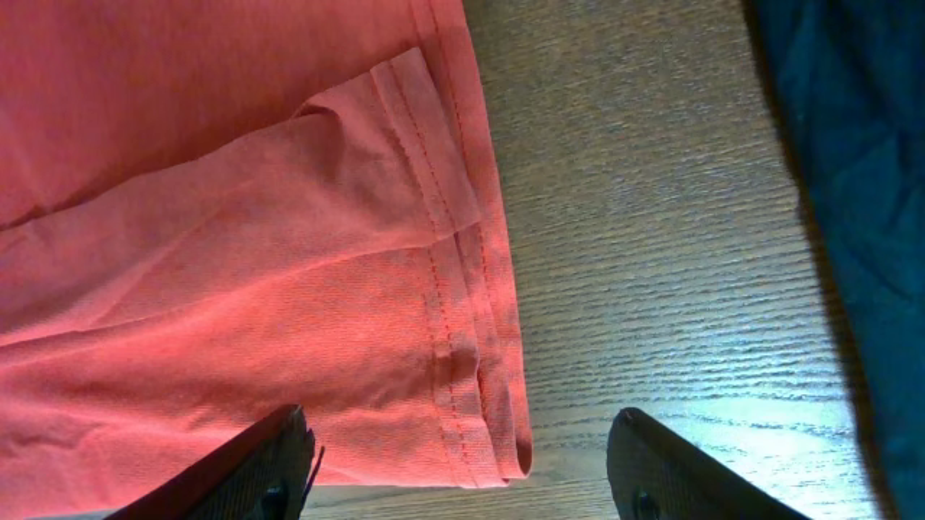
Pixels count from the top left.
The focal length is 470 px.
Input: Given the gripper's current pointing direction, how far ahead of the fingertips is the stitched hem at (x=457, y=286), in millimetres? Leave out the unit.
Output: 58
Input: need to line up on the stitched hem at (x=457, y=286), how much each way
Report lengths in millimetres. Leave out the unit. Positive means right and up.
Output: (-1, 2)
